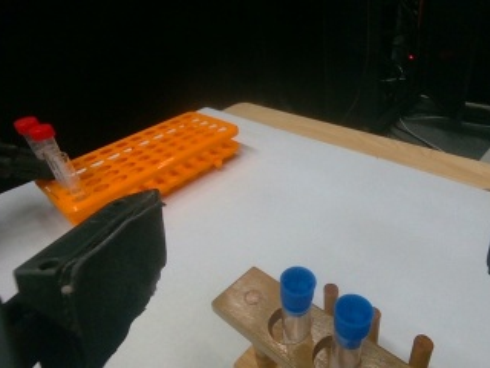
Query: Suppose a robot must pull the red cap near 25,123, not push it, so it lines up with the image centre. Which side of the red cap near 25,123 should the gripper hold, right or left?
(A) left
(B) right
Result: B
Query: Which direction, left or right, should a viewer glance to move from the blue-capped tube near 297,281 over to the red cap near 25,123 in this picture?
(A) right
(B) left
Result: B
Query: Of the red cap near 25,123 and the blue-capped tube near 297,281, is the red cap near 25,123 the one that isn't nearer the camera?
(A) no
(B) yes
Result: B
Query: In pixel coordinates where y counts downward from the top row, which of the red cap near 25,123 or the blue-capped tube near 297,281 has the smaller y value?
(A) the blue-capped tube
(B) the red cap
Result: B
